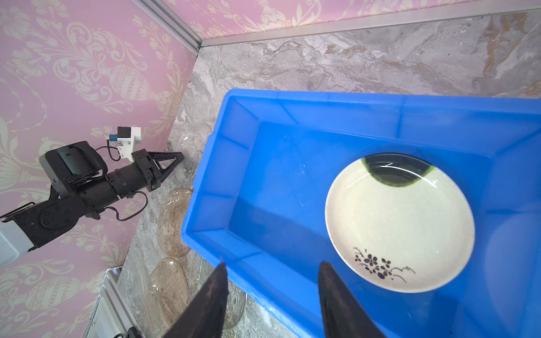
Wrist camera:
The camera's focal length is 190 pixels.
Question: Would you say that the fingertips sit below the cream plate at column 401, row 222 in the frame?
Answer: Yes.

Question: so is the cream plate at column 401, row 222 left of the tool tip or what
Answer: No.

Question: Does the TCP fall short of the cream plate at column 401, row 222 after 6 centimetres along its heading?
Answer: Yes.

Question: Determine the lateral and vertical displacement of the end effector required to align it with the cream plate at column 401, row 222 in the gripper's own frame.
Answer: Right 16.0 centimetres / down 7.6 centimetres.

